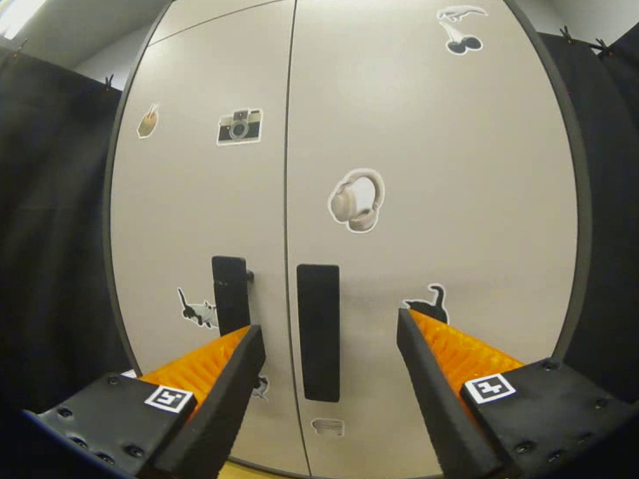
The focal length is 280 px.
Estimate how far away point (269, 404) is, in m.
0.215
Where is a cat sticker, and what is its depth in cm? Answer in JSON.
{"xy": [197, 313], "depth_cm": 23.9}
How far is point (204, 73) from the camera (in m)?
0.263
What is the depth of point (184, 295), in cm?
24.4
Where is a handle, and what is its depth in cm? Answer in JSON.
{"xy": [317, 276], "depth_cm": 20.3}
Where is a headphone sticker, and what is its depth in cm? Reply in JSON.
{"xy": [356, 213], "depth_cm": 20.9}
